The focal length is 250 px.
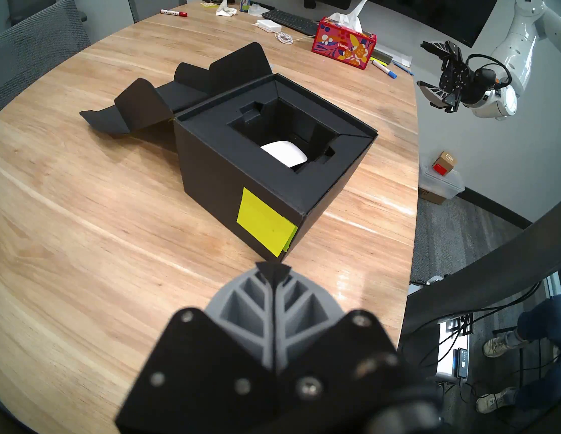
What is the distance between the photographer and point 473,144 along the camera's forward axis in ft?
4.710

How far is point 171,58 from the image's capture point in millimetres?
670

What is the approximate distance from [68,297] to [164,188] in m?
0.223

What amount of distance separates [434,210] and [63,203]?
194.5 cm

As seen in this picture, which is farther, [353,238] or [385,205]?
[385,205]

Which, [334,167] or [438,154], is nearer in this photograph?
[334,167]

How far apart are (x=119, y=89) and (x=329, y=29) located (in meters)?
0.756

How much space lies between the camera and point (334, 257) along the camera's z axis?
1.351 feet

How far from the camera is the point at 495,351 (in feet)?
3.563

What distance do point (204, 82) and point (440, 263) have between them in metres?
1.562

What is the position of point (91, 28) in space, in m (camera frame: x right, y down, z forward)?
(-1.508, -1.487, 1.478)

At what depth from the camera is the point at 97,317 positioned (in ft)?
0.938

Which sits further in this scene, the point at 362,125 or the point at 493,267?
the point at 493,267

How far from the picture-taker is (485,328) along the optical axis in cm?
125.0

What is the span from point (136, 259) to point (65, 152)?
28.8cm

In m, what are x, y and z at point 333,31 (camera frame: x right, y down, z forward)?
(0.200, -0.690, 0.816)

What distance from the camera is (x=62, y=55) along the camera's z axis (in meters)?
0.607

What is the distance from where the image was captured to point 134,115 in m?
0.366

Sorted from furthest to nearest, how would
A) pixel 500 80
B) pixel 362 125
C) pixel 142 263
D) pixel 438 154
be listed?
1. pixel 438 154
2. pixel 500 80
3. pixel 362 125
4. pixel 142 263

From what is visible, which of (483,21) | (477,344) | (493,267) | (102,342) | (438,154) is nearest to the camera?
(102,342)

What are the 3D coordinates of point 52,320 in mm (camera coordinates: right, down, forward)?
(-303, 142, 266)

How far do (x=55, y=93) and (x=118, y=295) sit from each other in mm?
580

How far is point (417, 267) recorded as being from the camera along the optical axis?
53.55 inches
